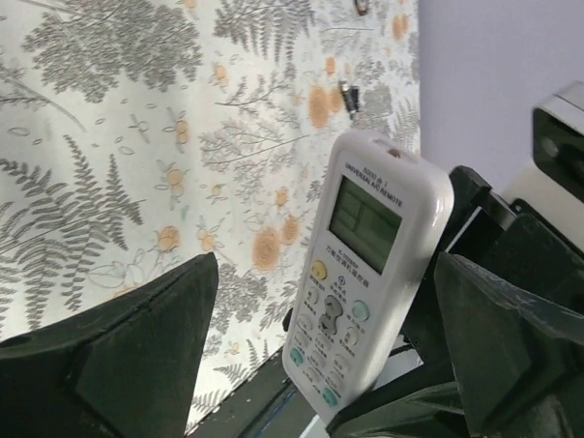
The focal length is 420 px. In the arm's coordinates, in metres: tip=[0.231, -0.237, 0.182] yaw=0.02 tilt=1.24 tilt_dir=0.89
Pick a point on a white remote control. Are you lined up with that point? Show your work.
White remote control: at (386, 203)
Going straight down, the gripper lands at: (329, 262)
Gap right in the picture ≈ -0.003 m
Gap up in the picture ≈ 0.022 m
Picture right, in the arm's axes = (cos(yaw), sin(yaw)) = (cos(0.02), sin(0.02)) = (1.000, 0.020)
Picture up, in the arm's axes = (-sin(yaw), cos(yaw)) = (-0.020, 1.000)
Move = gap right * picture right + gap up * picture up = -0.003 * (1.000, 0.020) + 0.022 * (-0.020, 1.000) = (-0.003, 0.022) m
New position = tip + move = (0.231, -0.237) + (-0.003, 0.022) = (0.228, -0.215) m
Distance to move = sqrt((-0.003)^2 + 0.022^2) = 0.022 m
Lined up (within 0.02 m)? 0.022 >= 0.02, so no
